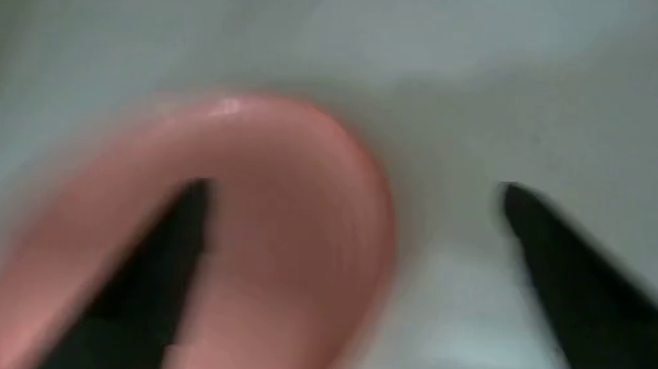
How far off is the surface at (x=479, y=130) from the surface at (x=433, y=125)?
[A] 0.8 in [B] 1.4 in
A
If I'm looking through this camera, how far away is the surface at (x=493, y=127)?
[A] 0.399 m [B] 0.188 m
B
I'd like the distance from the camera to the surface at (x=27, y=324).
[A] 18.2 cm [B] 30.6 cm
A
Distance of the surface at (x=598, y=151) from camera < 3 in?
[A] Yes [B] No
B
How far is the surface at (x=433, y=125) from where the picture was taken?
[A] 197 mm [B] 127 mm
A
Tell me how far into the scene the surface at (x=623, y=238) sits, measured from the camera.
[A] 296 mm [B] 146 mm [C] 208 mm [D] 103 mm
B
